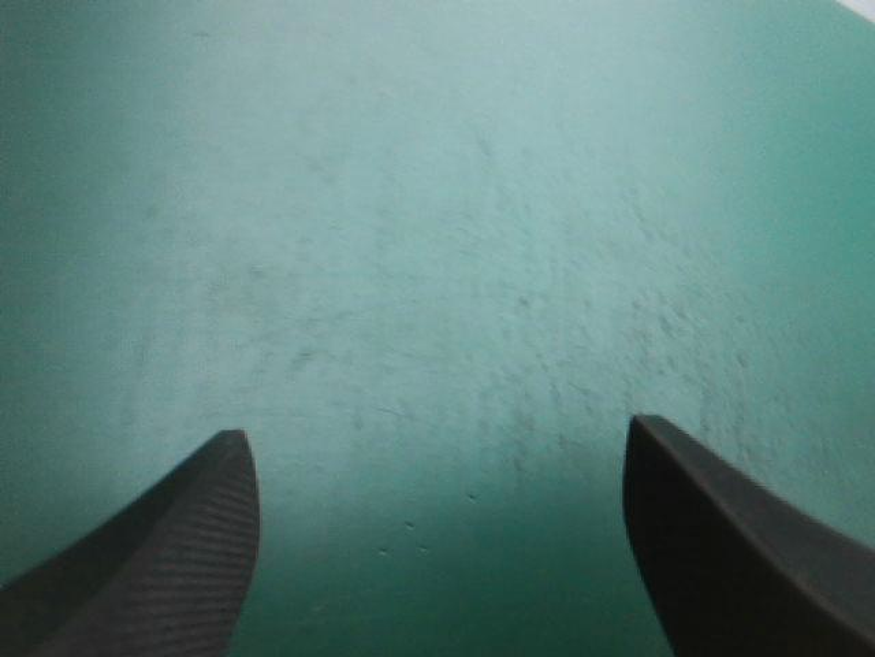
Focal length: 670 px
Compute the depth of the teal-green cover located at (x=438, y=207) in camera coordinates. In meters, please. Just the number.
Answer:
0.329
